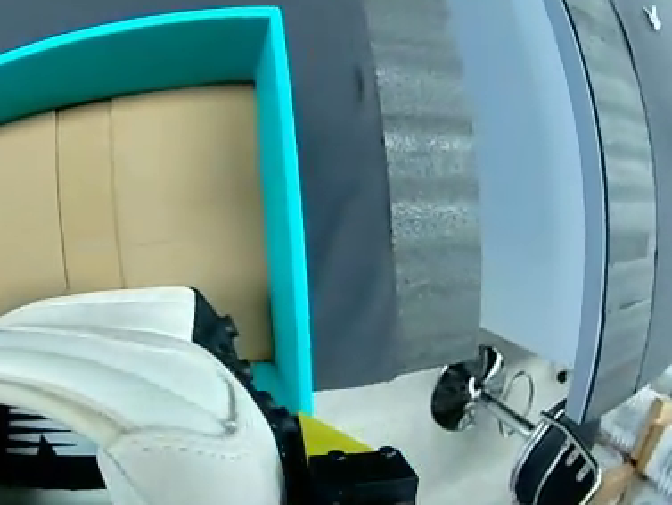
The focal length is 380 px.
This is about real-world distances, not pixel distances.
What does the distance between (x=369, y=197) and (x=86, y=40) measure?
0.300 meters

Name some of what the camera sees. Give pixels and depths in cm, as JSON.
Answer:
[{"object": "box", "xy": [280, 191], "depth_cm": 25.2}]

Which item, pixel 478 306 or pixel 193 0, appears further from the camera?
pixel 478 306

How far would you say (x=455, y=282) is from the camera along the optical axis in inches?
17.04

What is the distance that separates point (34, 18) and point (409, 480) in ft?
1.699

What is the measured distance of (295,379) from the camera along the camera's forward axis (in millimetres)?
260

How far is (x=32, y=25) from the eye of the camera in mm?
266

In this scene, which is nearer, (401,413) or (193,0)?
(193,0)

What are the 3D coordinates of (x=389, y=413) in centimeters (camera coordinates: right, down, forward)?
(22.2, 60.4, 134.2)

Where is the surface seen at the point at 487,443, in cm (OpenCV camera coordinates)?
(74.9, 86.4, 150.7)

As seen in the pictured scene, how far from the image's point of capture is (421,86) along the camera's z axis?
0.400 meters

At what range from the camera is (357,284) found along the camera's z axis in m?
0.396

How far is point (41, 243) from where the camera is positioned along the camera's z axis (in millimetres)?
294

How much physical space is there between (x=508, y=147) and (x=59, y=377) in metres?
0.824

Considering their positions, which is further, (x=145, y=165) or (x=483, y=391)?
(x=483, y=391)

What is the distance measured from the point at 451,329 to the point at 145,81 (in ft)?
1.399

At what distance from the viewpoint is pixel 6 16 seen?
0.251 m

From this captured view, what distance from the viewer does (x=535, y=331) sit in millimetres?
711
